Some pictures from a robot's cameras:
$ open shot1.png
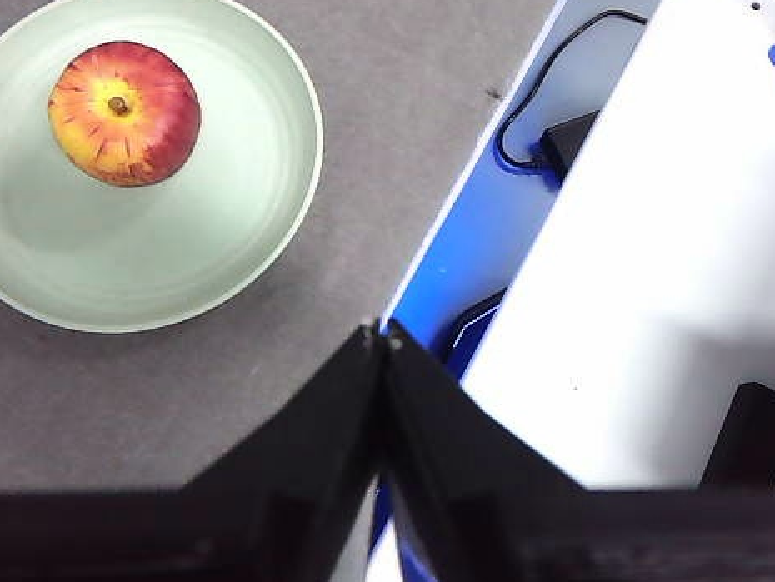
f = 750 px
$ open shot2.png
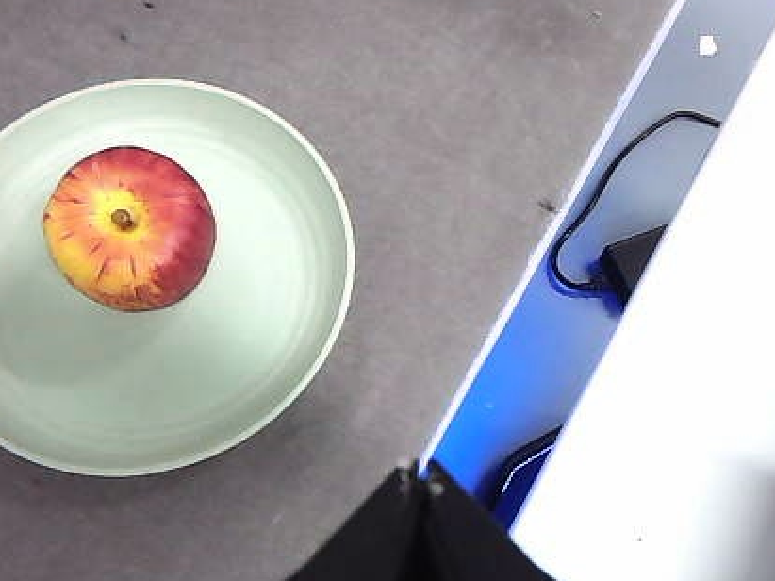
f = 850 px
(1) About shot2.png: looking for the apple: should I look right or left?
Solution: Left.
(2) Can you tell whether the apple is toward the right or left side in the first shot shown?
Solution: Left.
